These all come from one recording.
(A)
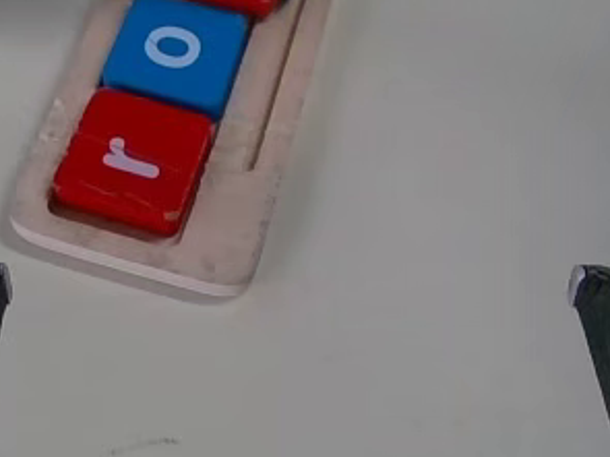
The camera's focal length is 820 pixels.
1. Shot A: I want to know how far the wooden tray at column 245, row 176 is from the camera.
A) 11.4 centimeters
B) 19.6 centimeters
B
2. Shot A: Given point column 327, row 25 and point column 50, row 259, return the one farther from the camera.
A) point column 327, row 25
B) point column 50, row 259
A
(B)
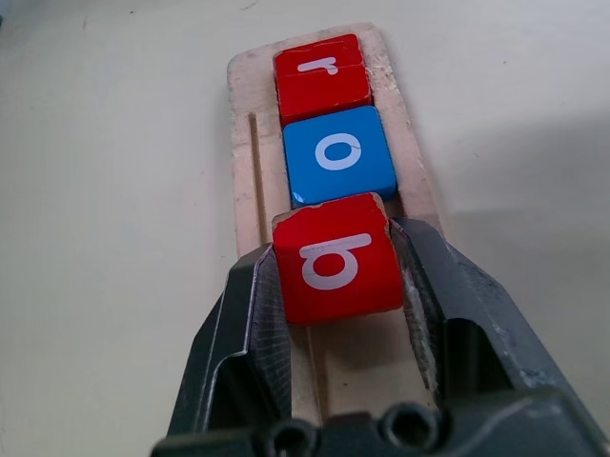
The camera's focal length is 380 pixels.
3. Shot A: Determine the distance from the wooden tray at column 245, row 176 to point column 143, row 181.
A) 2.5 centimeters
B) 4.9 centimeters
A
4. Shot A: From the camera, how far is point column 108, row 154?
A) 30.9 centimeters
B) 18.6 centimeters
B
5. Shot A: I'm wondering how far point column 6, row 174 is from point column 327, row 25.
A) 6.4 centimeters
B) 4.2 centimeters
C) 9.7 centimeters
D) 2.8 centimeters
C
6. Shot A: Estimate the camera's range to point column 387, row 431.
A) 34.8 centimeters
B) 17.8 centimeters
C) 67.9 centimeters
B
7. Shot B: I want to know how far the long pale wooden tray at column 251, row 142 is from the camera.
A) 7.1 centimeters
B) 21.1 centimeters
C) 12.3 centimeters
C
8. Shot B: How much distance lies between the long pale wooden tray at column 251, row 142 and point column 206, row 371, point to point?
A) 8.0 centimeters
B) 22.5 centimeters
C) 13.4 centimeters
A
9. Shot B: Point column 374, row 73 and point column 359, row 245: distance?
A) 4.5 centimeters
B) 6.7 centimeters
B
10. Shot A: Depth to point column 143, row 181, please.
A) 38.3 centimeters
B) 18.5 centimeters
B
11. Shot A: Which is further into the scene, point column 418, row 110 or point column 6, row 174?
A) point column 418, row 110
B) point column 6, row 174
A
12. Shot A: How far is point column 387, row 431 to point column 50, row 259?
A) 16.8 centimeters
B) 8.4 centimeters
B
